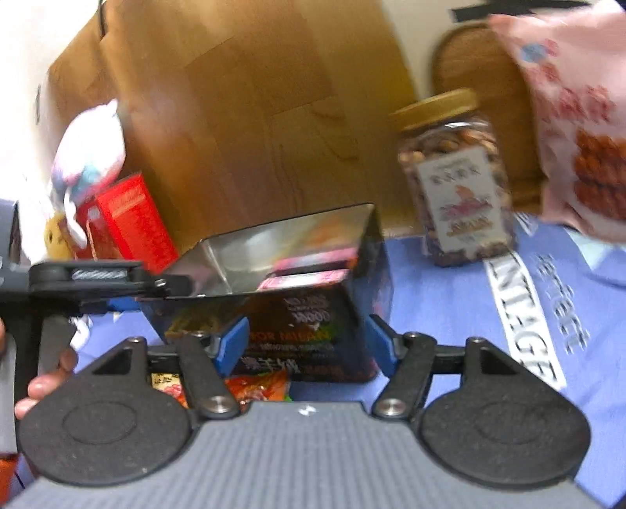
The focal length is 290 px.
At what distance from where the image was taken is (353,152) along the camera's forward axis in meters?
0.287

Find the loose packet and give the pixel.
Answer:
[258, 388]

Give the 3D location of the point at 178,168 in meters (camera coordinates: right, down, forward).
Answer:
(-0.181, -0.116, 0.361)

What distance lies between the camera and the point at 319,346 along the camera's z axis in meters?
0.173

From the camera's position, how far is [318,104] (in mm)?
271

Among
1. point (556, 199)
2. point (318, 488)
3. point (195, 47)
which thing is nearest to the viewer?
point (318, 488)

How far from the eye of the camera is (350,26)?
0.218 meters

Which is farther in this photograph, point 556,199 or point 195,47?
point 195,47

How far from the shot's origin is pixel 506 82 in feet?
0.651

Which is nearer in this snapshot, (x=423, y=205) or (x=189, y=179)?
(x=423, y=205)

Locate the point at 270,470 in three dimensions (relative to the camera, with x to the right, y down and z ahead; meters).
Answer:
(-0.007, 0.038, 0.041)

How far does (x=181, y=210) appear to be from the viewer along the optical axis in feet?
1.293

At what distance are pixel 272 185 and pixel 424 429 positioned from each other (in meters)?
0.314

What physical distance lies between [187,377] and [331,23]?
12.05 inches

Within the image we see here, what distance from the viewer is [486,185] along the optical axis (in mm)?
193

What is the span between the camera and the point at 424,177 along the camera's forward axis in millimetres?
213

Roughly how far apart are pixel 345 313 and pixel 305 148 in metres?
0.206

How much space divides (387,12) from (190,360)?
316mm
